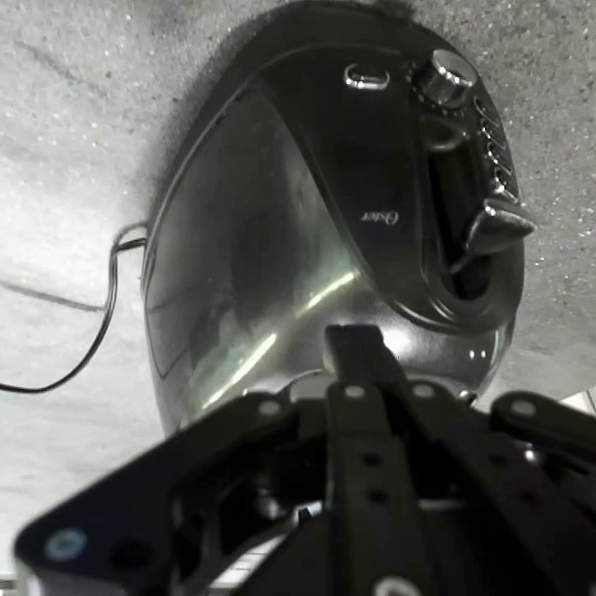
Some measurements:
Q1. Exceeds 5.2 cm in width: the silver knob?
A. No
B. Yes
A1. A.

Q2. How far is the lever near column 497, row 228 to the silver knob near column 446, row 79?
A. 7.0 cm
B. 13.5 cm
A2. A.

